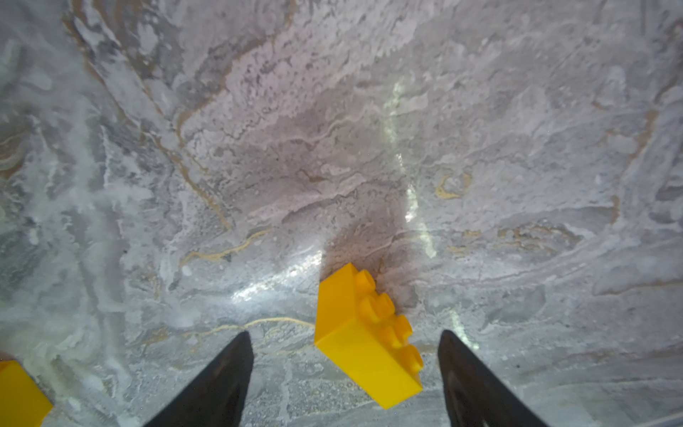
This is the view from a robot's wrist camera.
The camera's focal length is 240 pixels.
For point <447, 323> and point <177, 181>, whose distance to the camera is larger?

point <447, 323>

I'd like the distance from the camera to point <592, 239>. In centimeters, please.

roughly 11.3 cm

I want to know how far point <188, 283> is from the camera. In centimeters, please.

roughly 11.4 cm

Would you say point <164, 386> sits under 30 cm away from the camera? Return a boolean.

true

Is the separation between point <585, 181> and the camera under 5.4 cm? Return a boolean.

false

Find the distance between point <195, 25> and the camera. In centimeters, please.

roughly 7.8 cm

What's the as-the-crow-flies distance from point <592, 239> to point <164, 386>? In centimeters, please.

roughly 23.9 cm

